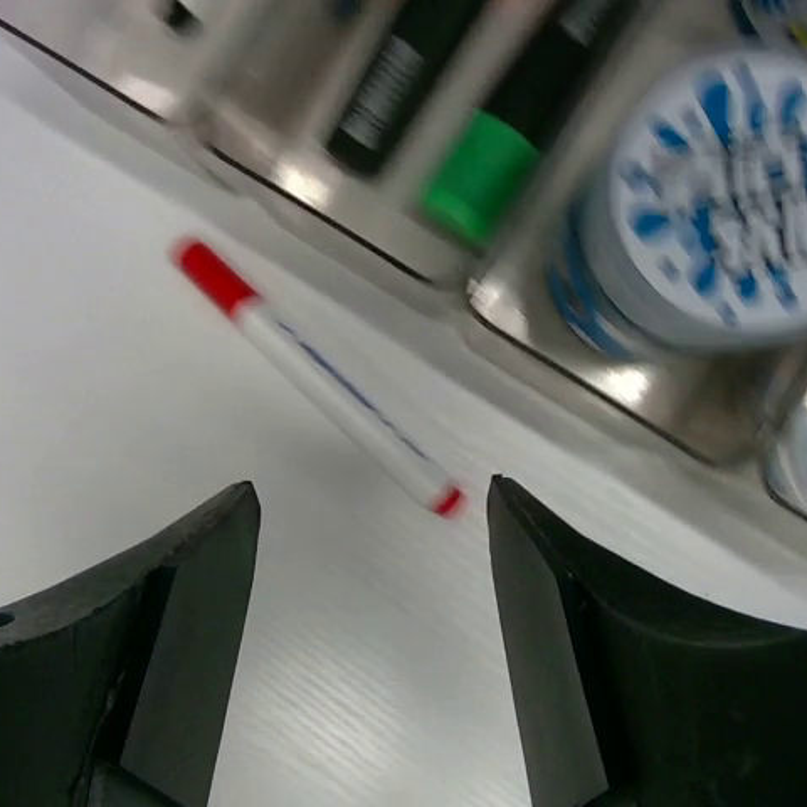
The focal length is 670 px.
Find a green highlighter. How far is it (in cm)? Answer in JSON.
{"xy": [490, 163], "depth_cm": 19.8}
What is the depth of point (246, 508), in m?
0.14
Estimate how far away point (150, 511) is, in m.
0.22
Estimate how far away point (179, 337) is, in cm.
22.2
